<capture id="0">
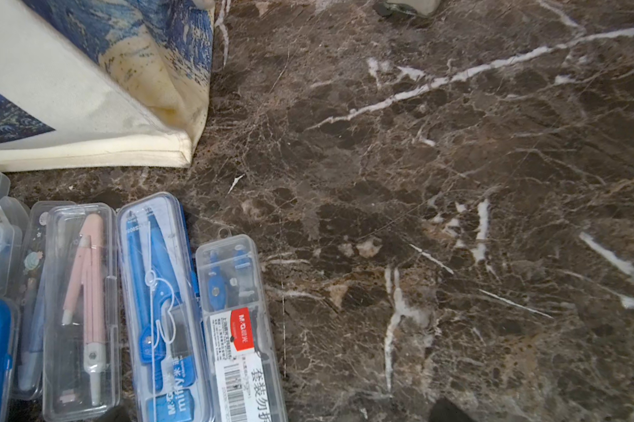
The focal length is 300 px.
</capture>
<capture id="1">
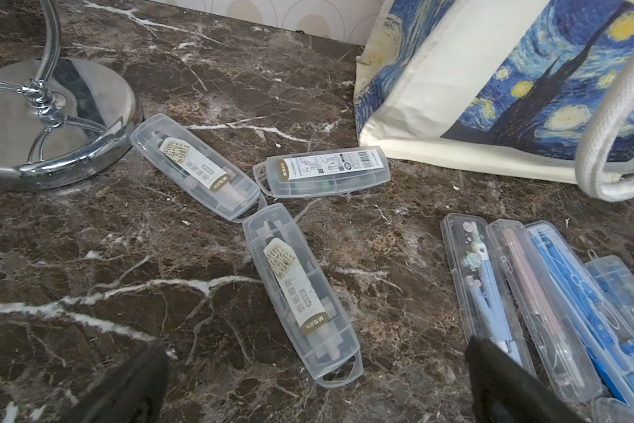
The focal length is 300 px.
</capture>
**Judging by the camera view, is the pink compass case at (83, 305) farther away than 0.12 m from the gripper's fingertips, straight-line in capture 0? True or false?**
True

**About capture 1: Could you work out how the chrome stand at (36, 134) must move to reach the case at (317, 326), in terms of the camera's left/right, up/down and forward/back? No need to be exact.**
Right by 0.24 m, down by 0.14 m and back by 0.04 m

